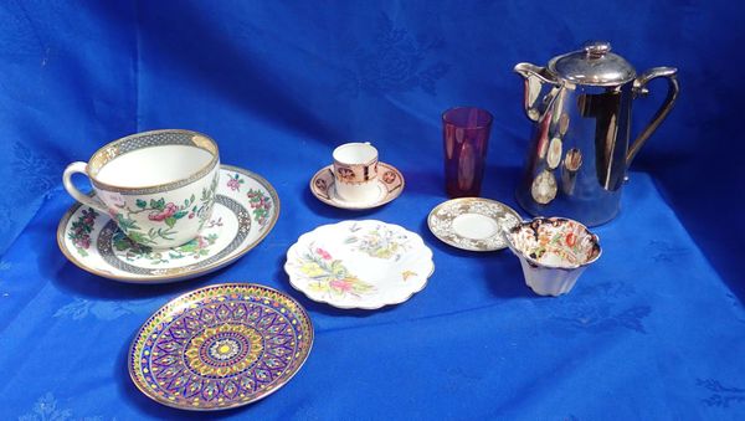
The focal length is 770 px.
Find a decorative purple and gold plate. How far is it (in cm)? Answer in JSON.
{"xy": [220, 347], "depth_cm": 69.6}
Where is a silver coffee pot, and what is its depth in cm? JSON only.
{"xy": [584, 132], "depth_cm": 77.7}
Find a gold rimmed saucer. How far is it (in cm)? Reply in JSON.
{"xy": [384, 185], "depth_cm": 90.9}
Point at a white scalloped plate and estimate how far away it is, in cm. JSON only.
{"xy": [359, 265], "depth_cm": 78.2}
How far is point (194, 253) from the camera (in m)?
0.791
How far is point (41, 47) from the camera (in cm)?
84.3
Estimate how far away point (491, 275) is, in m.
0.773
